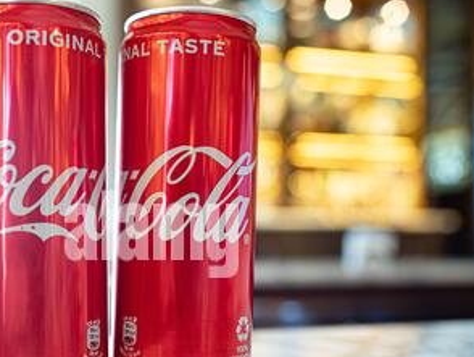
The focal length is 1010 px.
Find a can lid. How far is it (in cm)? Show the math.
Location: (189, 10)
Endpoints: (126, 20), (249, 16)
Apparent span = sqrt((249 - 126)^2 + (20 - 16)^2) = 123 px
Actual span: about 4.8 cm
Depth = focal length * actual span / apparent span = 1010 * 4.8 / 123 = 39.4 cm
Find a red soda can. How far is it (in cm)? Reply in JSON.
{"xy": [186, 201], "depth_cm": 40.4}
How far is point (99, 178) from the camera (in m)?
0.402
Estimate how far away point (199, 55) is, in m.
0.403
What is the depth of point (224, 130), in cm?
40.7
